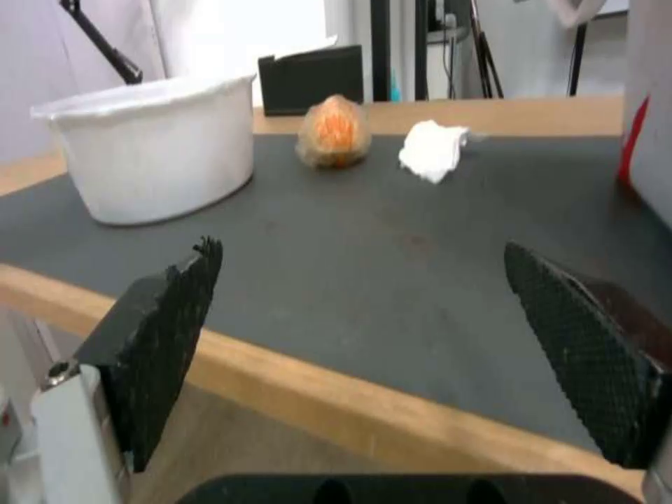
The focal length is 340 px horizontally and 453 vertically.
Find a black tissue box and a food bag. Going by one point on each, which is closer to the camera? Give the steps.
Black tissue box: at (311, 76), depth ≈ 69.0 cm
Food bag: at (334, 131), depth ≈ 40.2 cm
Compare the depths: 40.2 < 69.0
Closer to the camera: food bag
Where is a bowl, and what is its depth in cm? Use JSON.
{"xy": [151, 143], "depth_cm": 31.3}
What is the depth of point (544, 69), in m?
2.428
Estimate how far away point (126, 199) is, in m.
0.339
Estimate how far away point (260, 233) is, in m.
0.311
